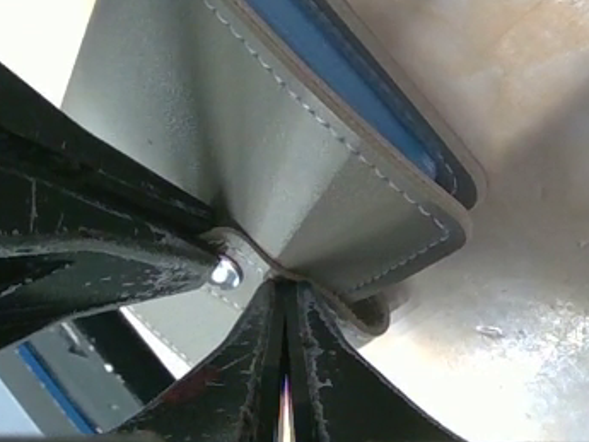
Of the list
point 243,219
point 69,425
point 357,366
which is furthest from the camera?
point 69,425

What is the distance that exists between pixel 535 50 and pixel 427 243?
3.4cm

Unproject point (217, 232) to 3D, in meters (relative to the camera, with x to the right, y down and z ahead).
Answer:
(-0.014, 0.002, 0.141)

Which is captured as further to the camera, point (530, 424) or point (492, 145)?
point (530, 424)

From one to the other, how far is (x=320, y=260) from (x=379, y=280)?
0.01 metres

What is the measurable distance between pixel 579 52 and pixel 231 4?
0.05m

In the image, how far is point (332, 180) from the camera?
119mm

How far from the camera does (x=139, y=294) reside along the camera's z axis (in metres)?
0.14

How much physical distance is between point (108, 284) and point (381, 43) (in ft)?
0.20

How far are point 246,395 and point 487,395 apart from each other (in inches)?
2.83

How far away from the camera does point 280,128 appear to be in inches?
4.73

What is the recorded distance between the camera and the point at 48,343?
1.009ft

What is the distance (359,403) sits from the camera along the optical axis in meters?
0.09

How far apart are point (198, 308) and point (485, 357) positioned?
0.06m

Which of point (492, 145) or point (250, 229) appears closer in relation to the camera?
point (492, 145)

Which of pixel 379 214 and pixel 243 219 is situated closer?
pixel 379 214

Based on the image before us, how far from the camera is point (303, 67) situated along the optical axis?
0.11 metres

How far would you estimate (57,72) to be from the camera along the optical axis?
0.20m

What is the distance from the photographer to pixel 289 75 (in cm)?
11.3

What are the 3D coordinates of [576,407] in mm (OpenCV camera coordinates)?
(50, 33, 130)

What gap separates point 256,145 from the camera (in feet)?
0.41

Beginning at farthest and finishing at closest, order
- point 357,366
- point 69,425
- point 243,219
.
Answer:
point 69,425
point 243,219
point 357,366

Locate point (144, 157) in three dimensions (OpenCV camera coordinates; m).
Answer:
(-0.030, -0.013, 0.151)
